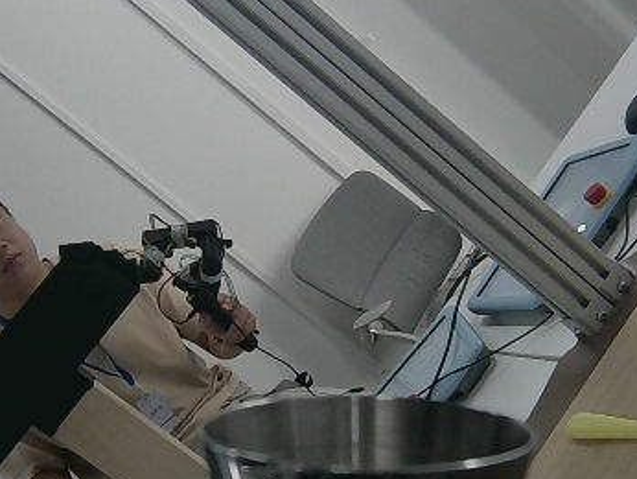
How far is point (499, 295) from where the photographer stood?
120.5cm

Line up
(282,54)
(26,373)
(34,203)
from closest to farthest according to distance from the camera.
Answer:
(282,54), (26,373), (34,203)

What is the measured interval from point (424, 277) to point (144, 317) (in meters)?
1.022

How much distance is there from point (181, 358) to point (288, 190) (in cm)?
103.8

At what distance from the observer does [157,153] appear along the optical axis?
2613mm

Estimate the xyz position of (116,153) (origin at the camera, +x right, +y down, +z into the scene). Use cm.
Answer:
(-60.7, -25.7, 257.6)

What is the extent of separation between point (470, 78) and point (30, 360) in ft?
6.799

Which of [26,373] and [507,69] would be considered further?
[507,69]

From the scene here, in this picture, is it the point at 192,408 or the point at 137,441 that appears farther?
the point at 192,408

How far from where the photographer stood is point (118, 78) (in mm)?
2603

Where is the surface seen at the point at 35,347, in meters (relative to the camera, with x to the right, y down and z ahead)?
(-0.406, 0.155, 1.214)

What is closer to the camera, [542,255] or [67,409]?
[542,255]

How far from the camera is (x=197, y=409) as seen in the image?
1.729m

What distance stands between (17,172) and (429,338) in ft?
5.292

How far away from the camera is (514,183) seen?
0.729 meters

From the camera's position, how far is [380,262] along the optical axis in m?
2.593

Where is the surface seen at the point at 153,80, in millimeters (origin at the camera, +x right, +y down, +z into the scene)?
(-504, -485, 2631)

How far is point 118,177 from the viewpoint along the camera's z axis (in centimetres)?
256.9

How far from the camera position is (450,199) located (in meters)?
0.718

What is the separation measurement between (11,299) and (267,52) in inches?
45.55

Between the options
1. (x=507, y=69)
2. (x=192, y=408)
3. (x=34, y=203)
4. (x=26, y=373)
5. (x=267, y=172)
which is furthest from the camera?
(x=507, y=69)

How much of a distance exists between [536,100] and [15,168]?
172.2cm

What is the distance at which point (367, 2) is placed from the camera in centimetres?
285.1
